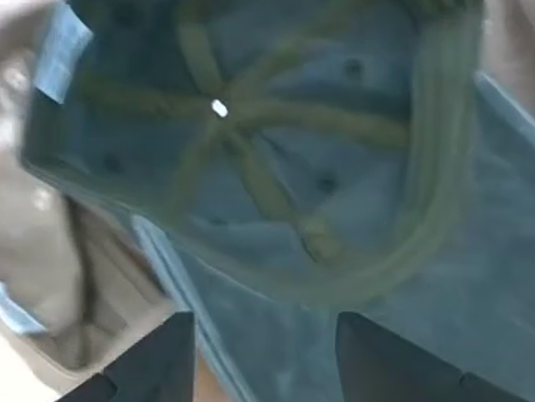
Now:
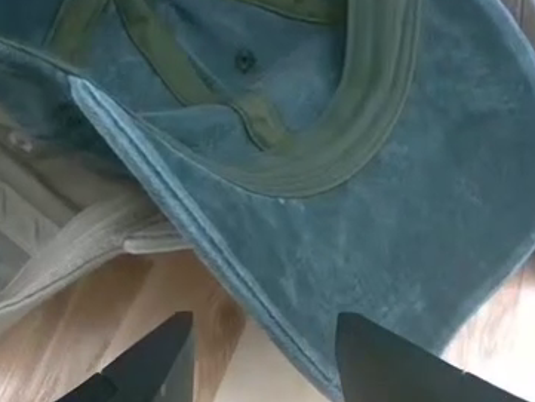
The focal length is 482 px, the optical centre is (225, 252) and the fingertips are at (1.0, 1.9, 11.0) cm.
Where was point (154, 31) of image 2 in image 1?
[251, 163]
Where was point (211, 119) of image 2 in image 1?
[269, 234]
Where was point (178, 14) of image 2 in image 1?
[272, 148]
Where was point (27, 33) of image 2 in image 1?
[154, 170]
